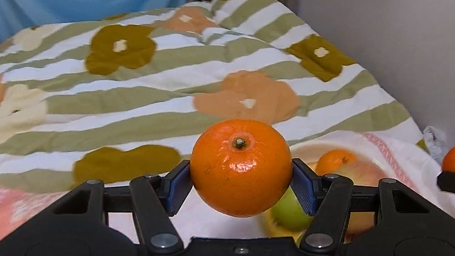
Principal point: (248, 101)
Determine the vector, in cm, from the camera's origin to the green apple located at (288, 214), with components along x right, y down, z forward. (4.7, 11.1, 25.2)
